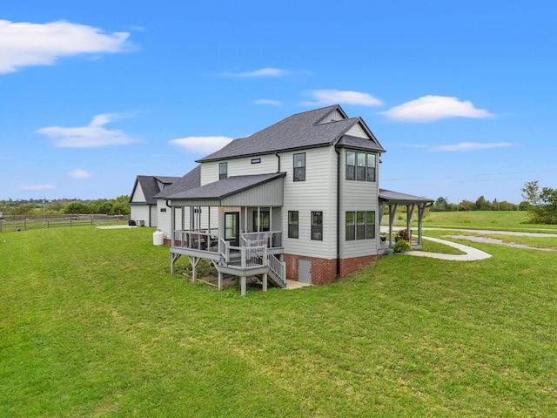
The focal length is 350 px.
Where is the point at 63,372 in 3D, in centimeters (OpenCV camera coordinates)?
(-535, 405, 857)

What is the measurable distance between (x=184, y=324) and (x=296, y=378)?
4865 mm

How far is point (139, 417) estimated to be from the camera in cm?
684

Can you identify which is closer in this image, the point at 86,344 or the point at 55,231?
the point at 86,344

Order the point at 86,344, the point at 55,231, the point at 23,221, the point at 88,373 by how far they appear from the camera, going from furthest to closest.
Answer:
1. the point at 23,221
2. the point at 55,231
3. the point at 86,344
4. the point at 88,373

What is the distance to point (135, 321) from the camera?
38.7 feet

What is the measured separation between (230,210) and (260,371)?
32.5 feet

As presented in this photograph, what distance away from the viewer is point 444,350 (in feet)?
29.6

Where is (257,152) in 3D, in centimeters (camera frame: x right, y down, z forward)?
(-115, -303, 1862)

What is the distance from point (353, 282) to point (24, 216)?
4437cm

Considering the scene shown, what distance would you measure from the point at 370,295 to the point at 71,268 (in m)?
15.8

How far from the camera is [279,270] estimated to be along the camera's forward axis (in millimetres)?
16438

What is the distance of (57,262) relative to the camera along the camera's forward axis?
20109 millimetres

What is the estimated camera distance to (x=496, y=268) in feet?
48.4

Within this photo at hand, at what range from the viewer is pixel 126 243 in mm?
25438

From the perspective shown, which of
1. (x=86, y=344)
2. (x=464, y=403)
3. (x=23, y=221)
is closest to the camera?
(x=464, y=403)

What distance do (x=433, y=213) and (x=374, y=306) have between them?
5826cm

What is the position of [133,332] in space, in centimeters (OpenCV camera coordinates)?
(-457, 389, 1090)

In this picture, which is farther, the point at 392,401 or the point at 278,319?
the point at 278,319

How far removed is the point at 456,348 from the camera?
9078 millimetres

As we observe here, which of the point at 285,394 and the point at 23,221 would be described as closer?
the point at 285,394

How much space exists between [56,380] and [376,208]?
48.1ft

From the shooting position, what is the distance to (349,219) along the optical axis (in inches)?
653
